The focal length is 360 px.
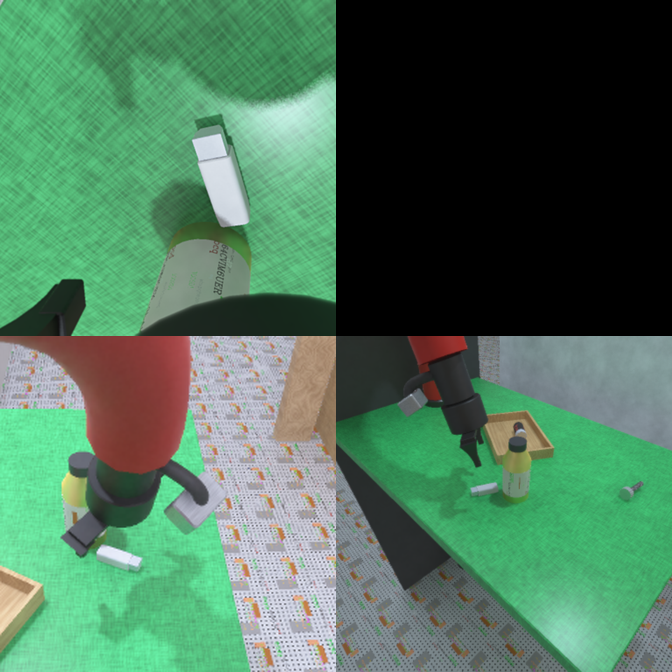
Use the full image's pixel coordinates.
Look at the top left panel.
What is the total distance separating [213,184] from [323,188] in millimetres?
57

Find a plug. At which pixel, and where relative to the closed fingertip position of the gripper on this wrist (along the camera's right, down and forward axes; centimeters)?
(222, 176), offset (0.5, -3.4, 5.7)

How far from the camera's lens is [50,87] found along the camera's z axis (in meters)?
0.184

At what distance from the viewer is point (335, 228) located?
0.184m

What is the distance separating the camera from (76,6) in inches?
6.32

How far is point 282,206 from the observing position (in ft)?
0.607

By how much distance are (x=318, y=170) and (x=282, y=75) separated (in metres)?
0.051

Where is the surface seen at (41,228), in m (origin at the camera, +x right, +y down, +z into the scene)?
(-0.080, 0.038, 0.238)

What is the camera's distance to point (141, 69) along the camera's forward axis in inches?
6.58

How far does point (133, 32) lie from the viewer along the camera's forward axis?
160 millimetres

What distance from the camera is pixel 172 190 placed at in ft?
0.648

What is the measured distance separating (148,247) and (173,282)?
0.057 metres

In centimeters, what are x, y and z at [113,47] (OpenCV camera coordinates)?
(-2.4, -5.4, 16.5)

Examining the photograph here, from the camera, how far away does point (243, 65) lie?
15.4cm
